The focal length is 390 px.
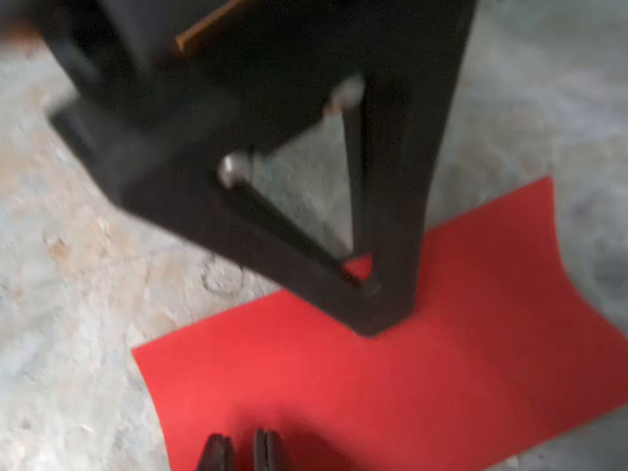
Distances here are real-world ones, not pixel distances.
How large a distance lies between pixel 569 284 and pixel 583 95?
7.3 centimetres

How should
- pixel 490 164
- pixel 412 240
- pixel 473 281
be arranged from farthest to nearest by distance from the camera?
pixel 490 164, pixel 473 281, pixel 412 240

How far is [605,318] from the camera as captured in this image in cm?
12.3

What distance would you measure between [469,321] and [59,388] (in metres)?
0.122

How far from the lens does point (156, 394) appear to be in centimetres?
10.5

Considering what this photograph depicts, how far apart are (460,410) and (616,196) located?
0.275 ft

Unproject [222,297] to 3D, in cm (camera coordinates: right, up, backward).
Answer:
(-3.0, -1.8, -12.0)

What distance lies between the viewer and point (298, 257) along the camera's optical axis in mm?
83

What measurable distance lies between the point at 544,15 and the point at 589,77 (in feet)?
0.115

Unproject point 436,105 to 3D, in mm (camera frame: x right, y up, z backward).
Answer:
(20, 21, -73)

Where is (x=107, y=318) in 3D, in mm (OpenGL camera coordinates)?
(-68, -26, -116)

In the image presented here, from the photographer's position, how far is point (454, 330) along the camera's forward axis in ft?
0.380

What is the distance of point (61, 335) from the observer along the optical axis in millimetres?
113

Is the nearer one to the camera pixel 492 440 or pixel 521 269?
pixel 492 440

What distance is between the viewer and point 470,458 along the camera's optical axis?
4.04 inches

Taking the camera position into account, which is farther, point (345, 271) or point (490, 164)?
point (490, 164)

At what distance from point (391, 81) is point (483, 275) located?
0.246 feet

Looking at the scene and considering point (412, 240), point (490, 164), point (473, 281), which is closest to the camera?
point (412, 240)

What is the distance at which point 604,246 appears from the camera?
0.438 feet

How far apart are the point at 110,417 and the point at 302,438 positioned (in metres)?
0.056

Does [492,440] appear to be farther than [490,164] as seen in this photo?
No

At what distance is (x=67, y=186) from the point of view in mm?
141

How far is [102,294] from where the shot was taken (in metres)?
0.120
